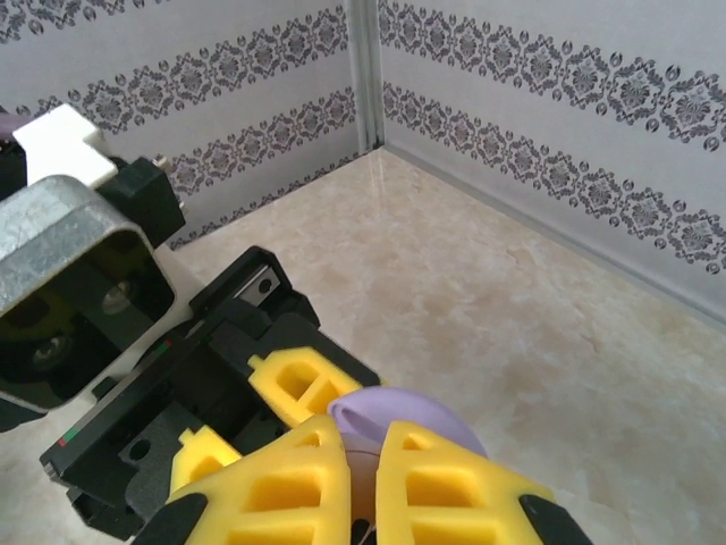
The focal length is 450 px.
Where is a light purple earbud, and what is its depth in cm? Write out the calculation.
Position in the image: (364, 413)
Endpoints: (328, 409), (466, 424)
Apparent size = sqrt((466 - 328)^2 + (424 - 409)^2) = 139 px
True size ≈ 3.3 cm
Depth = focal length * true size / apparent size = 450 * 3.3 / 139 = 10.7 cm
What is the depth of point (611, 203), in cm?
56.6
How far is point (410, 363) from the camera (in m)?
0.506
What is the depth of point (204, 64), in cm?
64.0
